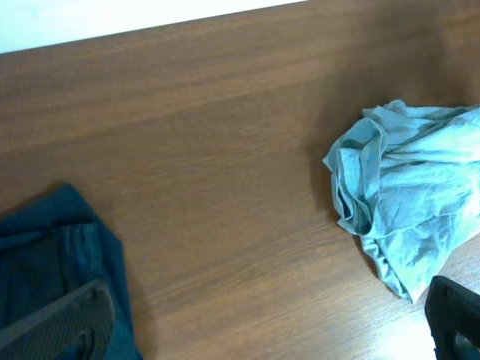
the navy garment at (x=27, y=259) distance (gripper tips) = 16.1 inches
